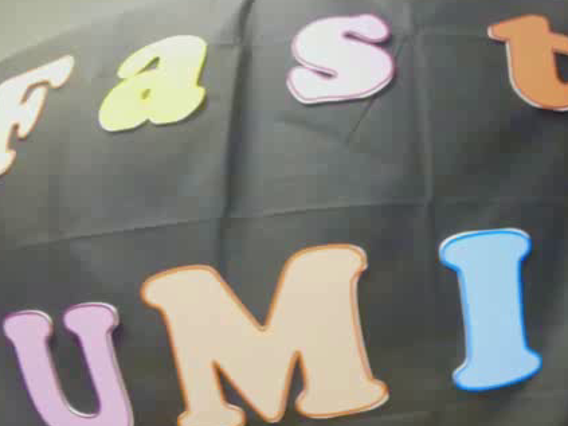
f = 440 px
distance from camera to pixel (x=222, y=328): 68.0 centimeters
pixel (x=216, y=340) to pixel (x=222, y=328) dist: 2.4 centimeters
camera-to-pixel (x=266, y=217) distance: 72.1 centimeters
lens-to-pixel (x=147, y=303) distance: 70.6 centimeters
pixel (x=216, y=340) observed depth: 67.7 centimeters
